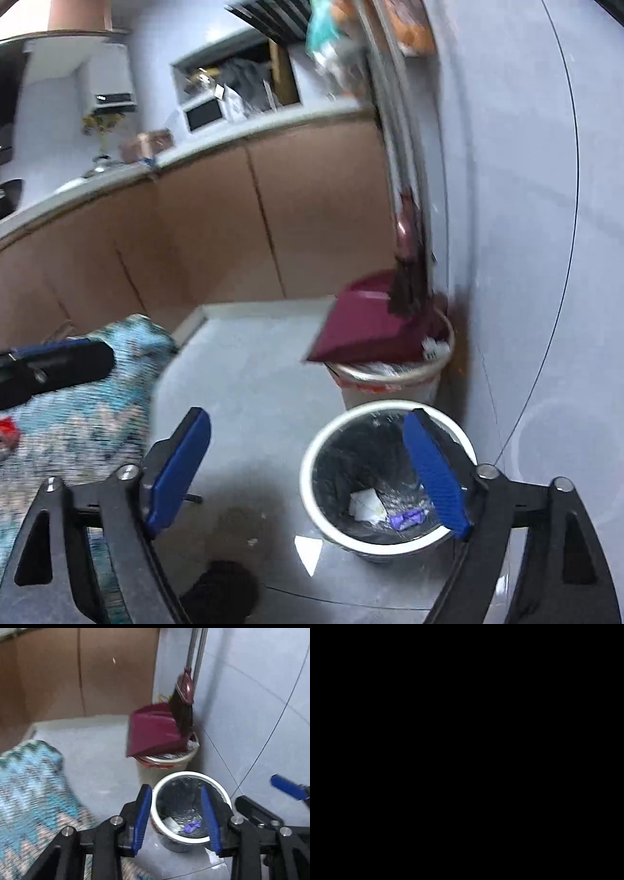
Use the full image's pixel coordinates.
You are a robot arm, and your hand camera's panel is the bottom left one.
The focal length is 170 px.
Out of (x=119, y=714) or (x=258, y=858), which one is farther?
(x=119, y=714)

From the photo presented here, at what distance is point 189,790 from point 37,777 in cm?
47.9

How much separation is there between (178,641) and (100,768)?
74.9cm

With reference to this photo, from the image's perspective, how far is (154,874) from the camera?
0.516 m

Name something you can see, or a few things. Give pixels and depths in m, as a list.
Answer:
- pale grey tiled floor (102, 752): 0.961 m
- full white bin (179, 759): 0.574 m
- maroon plastic dustpan (154, 733): 0.638 m

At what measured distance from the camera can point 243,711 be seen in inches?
16.49

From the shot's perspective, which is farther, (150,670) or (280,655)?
(150,670)

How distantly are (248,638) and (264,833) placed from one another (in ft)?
1.592

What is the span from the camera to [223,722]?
1.734 feet

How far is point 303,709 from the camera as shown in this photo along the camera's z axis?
221mm

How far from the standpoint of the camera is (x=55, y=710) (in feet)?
3.150

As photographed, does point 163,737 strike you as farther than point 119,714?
No

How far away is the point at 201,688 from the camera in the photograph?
0.658 metres

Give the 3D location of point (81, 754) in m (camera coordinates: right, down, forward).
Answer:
(-0.437, 0.011, 0.926)

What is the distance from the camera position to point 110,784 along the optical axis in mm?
808

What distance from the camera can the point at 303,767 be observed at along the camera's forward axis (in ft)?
0.780

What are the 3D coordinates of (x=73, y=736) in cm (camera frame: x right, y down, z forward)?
(-55.6, -11.1, 103.1)

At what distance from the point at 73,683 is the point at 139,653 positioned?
43.4 centimetres
